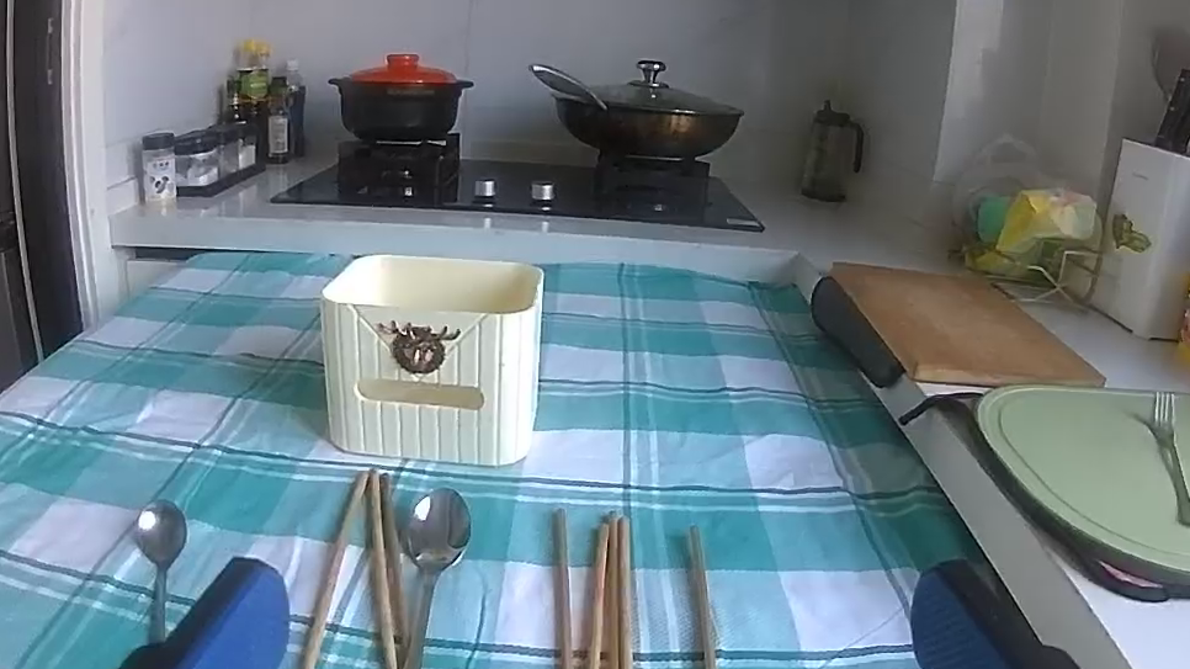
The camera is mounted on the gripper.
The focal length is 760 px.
### what's the camera-frame offset from the wooden board at (954, 327) to the cream utensil holder at (426, 344) (left/right, up/down, forward/back)? Give it in cm. Roughly is fine.
48 centimeters to the left; 2 centimeters down; 18 centimeters back

### Which way must the cream utensil holder at (426, 344) move to reach the green board at (1077, 450), left or right?
Right

### Does the width of the cream utensil holder at (426, 344) exceed 20 centimeters? (yes/no)
No

